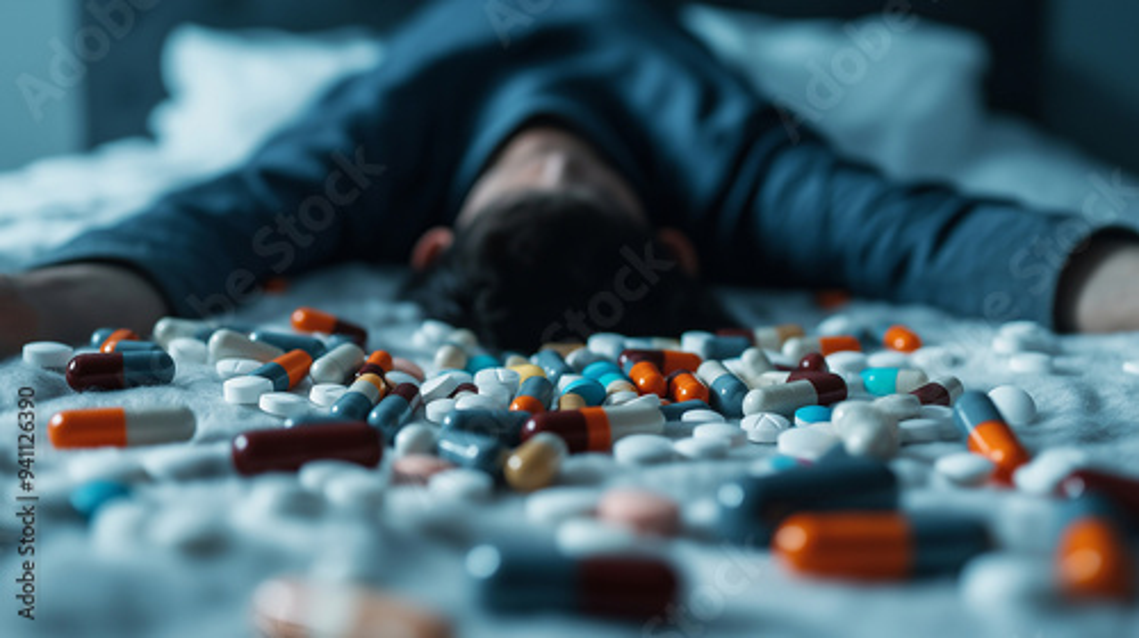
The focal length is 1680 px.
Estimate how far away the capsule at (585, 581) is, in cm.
19.8
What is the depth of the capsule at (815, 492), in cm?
21.7
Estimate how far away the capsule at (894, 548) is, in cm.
20.6
